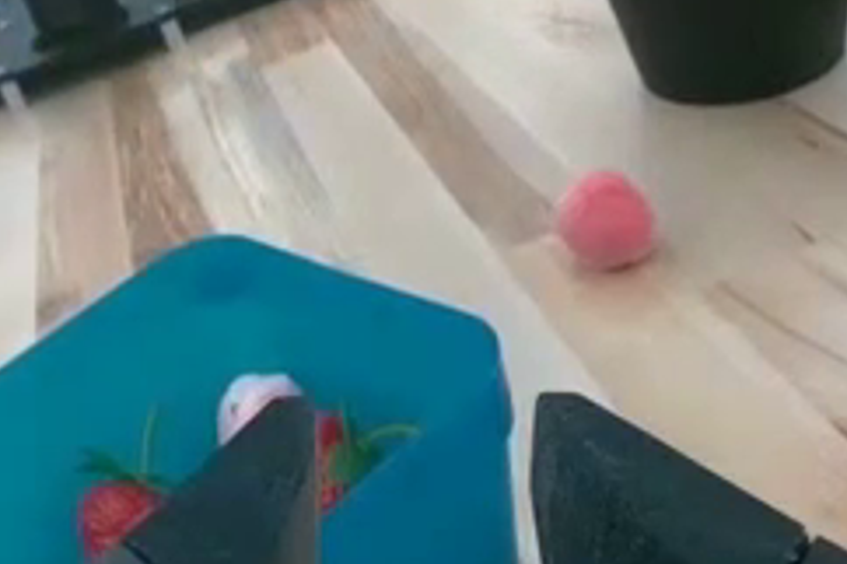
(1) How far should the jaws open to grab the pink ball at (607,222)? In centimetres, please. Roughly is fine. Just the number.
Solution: 3
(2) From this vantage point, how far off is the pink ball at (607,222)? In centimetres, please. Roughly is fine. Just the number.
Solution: 37
